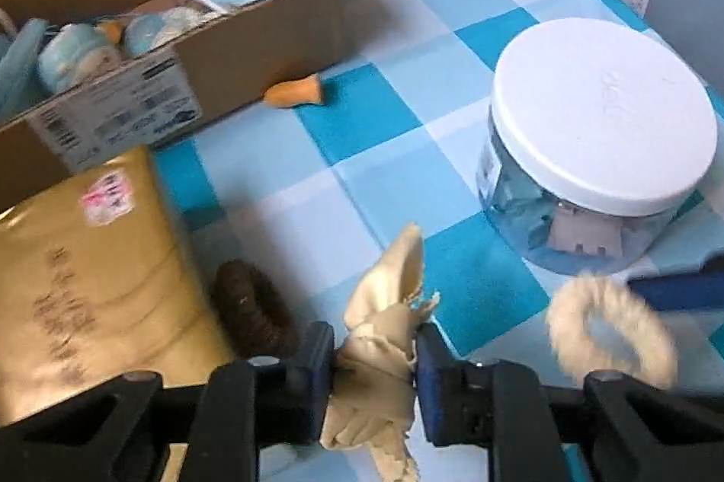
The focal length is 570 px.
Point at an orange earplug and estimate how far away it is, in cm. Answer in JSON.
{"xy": [294, 93], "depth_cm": 29.4}
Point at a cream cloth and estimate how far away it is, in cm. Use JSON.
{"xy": [382, 344], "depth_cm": 14.6}
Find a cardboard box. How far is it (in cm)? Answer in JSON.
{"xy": [138, 71], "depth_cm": 23.9}
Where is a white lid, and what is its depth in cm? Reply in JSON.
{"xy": [603, 140], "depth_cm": 20.2}
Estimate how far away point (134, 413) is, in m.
0.080
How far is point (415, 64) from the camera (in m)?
0.320
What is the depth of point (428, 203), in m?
0.271
